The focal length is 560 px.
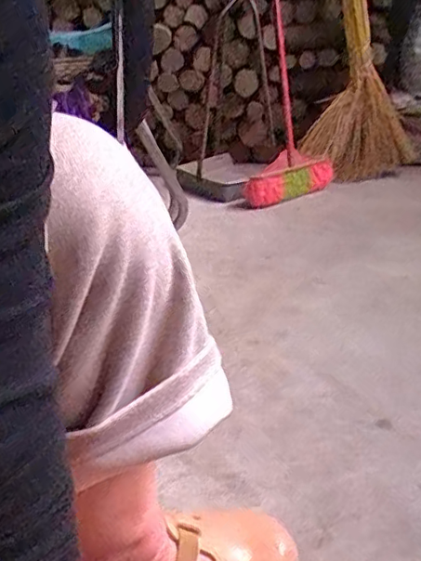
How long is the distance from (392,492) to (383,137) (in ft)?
3.864

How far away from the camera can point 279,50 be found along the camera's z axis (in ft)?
4.796

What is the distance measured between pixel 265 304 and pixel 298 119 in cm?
84.3

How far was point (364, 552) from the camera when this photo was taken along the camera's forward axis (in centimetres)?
62.3

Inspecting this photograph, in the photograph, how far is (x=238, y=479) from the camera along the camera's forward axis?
0.721 metres

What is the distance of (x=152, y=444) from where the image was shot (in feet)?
1.161

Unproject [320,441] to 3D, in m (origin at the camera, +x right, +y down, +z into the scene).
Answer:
(0.150, 0.220, 0.779)

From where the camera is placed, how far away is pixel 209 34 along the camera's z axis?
1485 mm

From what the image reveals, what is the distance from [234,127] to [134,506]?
1.451 m

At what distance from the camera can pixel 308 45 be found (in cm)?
162.5

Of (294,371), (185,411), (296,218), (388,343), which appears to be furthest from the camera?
(296,218)

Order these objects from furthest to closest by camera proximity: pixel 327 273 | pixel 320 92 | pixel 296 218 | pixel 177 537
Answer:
pixel 320 92 > pixel 296 218 > pixel 327 273 > pixel 177 537

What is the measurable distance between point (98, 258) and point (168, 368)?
9.7 cm

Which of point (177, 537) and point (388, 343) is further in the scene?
point (388, 343)

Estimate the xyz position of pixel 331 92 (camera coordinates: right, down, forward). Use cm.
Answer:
(35.7, -55.6, 163.4)

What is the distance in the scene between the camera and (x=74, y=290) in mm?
291

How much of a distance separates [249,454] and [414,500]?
8.20 inches

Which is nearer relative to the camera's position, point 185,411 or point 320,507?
point 185,411

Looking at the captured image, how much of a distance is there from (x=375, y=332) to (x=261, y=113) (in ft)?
2.757

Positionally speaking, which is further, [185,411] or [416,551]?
[416,551]

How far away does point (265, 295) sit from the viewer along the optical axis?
3.707ft

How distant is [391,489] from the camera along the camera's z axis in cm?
70.2

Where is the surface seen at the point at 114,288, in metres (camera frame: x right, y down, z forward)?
(-0.052, 0.004, 0.301)
